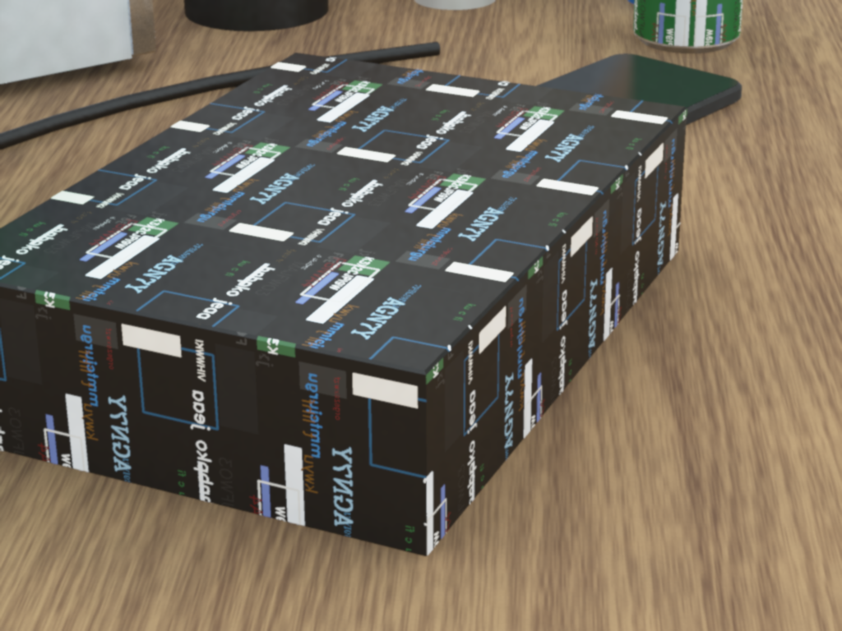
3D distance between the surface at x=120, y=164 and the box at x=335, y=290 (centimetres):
12.5
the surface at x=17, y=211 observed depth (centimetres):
72.6
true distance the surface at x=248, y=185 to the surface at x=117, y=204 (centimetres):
4.3
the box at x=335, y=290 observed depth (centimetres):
52.2
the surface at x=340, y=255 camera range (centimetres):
54.4
